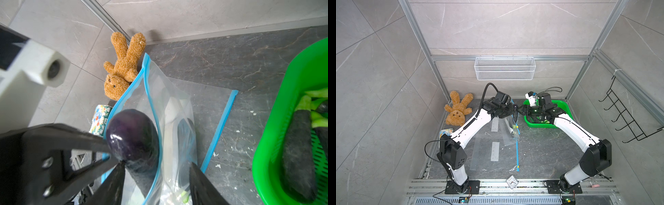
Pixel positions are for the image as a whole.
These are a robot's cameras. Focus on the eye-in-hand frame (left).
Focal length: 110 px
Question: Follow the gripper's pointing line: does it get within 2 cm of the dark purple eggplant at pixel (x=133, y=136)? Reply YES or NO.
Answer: NO.

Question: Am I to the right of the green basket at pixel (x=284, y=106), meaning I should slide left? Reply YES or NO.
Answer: NO.

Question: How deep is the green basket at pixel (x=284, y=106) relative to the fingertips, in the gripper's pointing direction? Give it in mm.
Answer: 92 mm.

